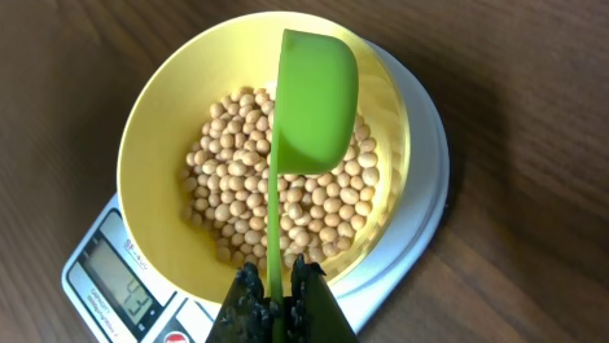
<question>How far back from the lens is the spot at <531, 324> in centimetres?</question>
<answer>Approx. 19.7 centimetres</answer>
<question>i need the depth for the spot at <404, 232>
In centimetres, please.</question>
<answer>Approx. 18.5 centimetres</answer>
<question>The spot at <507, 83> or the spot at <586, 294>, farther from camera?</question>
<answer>The spot at <507, 83></answer>
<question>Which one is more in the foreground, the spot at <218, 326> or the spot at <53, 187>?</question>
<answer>The spot at <218, 326></answer>
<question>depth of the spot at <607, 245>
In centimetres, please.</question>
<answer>Approx. 19.8 centimetres</answer>
